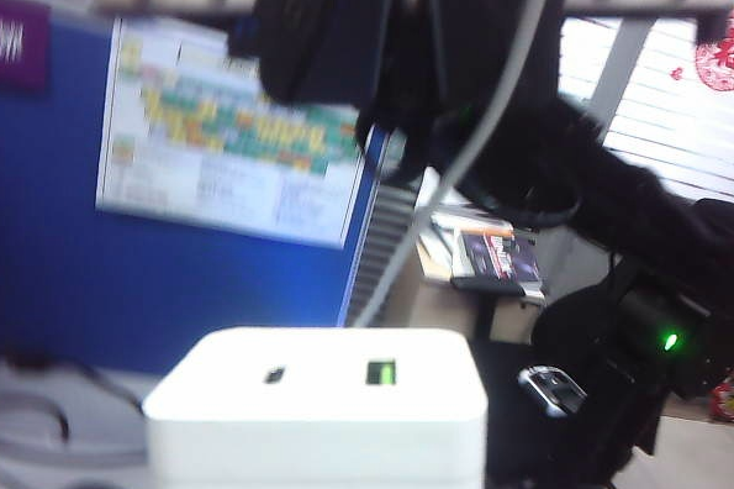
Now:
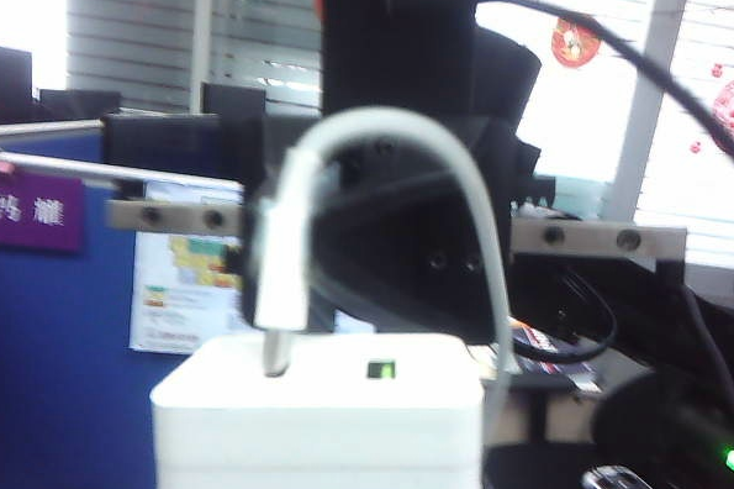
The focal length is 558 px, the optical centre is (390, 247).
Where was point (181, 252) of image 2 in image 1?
[154, 103]
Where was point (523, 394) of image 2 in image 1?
[474, 296]
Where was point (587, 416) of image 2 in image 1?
[530, 321]
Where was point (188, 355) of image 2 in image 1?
[157, 213]
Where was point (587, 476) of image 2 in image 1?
[523, 372]
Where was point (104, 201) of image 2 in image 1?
[72, 38]
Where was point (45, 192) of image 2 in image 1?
[8, 18]
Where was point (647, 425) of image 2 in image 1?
[584, 333]
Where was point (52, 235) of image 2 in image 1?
[16, 70]
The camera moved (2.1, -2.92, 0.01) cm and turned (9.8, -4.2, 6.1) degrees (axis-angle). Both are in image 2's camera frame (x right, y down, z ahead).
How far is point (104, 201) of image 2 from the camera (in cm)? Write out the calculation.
Same point in image 1: (72, 38)
Lens distortion: small
Corrected for the turn = (72, 38) rotated by (-9.8, 4.2, -6.1) degrees = (122, 176)
Disparity in y = 176 - 201 = -25 px
Pixels from centre = 176 - 247 = -71 px
Depth = (focal length × move down - pixels from centre × move ahead) / disparity = (558 × (-2.92) - (-71) × 0.01) / (-25) = (-1629.36 - (-0.71)) / (-25) = -1628.65 / (-25) = 65.1 cm
